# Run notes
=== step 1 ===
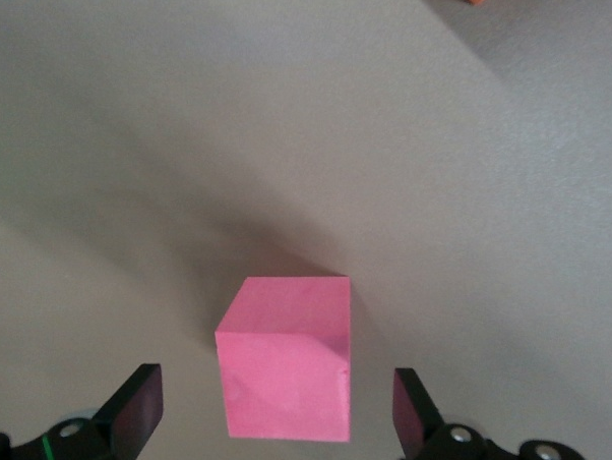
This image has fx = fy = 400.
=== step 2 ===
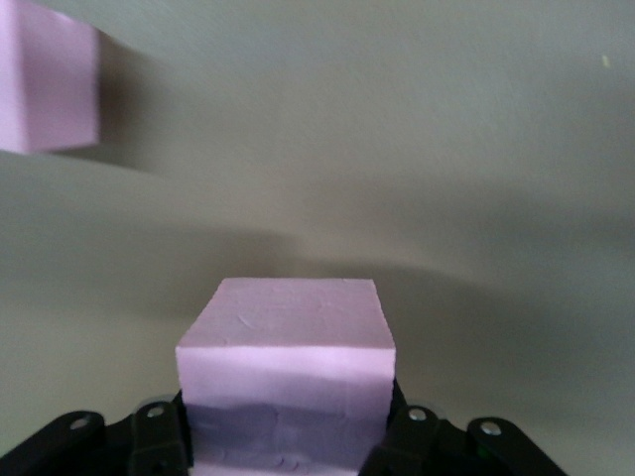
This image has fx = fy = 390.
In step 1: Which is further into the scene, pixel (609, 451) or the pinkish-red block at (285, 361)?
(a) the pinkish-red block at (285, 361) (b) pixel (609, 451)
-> (b)
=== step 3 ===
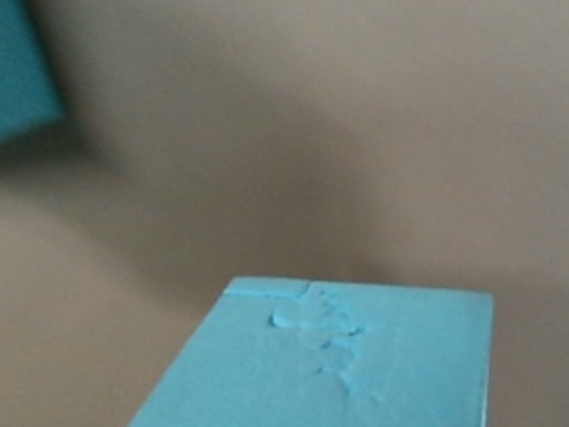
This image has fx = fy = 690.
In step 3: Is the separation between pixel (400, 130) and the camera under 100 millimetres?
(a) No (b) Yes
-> (a)
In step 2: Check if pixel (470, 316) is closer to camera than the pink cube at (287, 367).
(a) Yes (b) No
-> (b)
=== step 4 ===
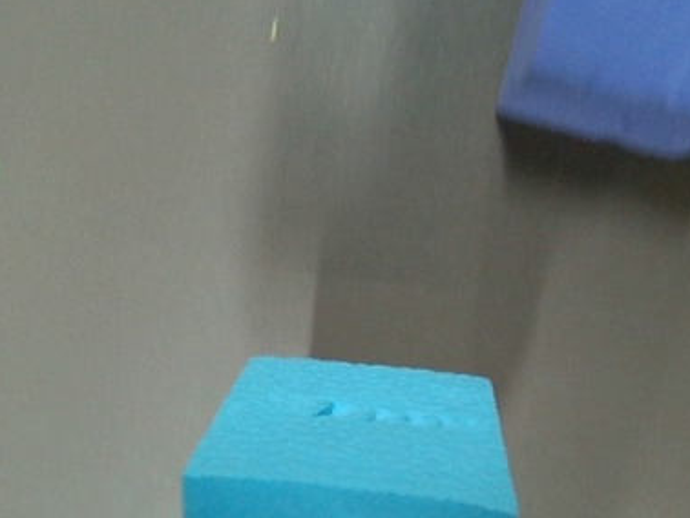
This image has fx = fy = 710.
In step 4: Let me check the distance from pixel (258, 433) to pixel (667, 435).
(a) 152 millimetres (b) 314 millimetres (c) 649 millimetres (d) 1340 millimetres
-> (a)
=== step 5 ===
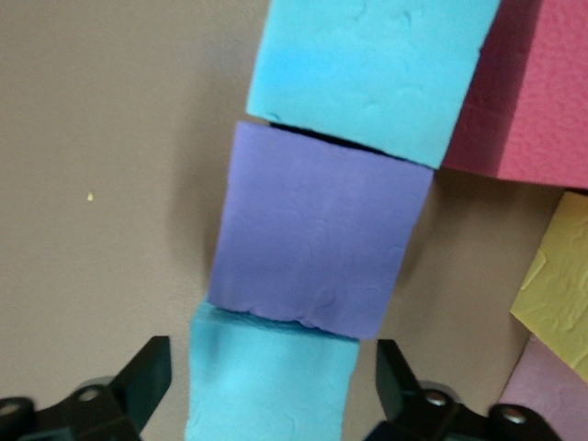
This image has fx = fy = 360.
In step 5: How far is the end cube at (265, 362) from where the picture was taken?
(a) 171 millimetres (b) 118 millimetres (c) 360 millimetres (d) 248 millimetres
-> (b)
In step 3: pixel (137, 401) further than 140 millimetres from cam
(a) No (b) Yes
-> (b)
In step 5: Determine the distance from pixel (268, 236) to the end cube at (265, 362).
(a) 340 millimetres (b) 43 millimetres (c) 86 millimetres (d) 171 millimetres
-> (b)
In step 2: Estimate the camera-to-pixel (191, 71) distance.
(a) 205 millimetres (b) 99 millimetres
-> (a)
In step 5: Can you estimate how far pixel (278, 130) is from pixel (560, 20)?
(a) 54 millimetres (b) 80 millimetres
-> (b)
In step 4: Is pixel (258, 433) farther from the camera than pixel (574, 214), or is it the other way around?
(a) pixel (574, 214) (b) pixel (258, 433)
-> (a)
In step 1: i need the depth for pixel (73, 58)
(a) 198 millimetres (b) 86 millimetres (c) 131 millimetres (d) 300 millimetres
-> (a)
